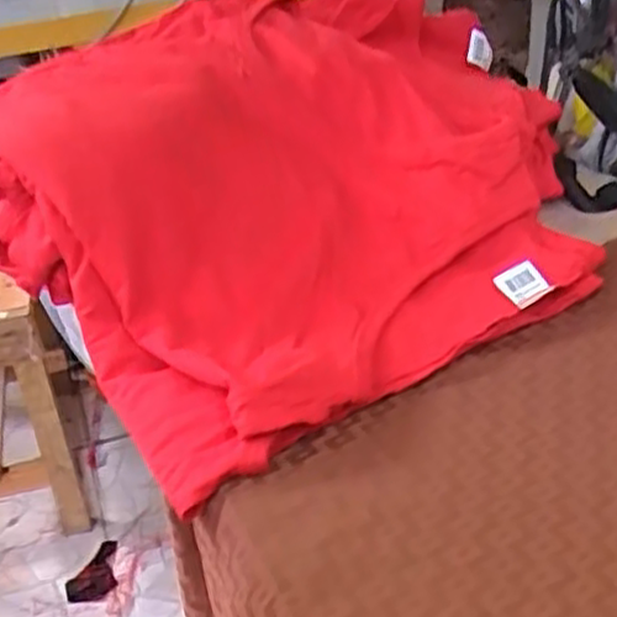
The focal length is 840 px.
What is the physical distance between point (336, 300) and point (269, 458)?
0.152 m

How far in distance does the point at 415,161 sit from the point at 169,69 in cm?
21.5

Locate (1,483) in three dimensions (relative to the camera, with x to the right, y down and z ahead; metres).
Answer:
(-0.467, 0.266, 1.256)

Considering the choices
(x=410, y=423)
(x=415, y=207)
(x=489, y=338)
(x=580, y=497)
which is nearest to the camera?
(x=580, y=497)

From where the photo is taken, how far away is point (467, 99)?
2.304 ft

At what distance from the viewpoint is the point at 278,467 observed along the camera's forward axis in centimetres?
49.1

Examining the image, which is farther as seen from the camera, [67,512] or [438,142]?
[67,512]

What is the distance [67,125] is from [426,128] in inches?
11.07

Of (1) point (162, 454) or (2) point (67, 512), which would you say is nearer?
(1) point (162, 454)

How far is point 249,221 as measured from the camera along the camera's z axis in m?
0.631

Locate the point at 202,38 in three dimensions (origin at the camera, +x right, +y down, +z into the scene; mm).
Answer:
(-91, -233, 727)

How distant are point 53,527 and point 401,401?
970 millimetres

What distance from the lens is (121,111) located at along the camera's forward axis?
0.649 meters

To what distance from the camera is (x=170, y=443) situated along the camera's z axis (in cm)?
50.4

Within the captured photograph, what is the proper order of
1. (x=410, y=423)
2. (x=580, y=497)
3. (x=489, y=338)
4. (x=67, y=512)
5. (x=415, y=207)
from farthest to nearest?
(x=67, y=512), (x=415, y=207), (x=489, y=338), (x=410, y=423), (x=580, y=497)

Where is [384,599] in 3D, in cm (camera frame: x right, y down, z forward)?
(3.7, 14.3, 40.9)

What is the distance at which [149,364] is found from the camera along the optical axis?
55.5 cm

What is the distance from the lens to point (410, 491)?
47.1cm

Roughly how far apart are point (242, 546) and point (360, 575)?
0.069 m

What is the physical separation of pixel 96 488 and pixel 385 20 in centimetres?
96.6

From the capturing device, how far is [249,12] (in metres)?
0.752

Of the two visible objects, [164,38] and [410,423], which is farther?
[164,38]

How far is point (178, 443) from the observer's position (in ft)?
1.650
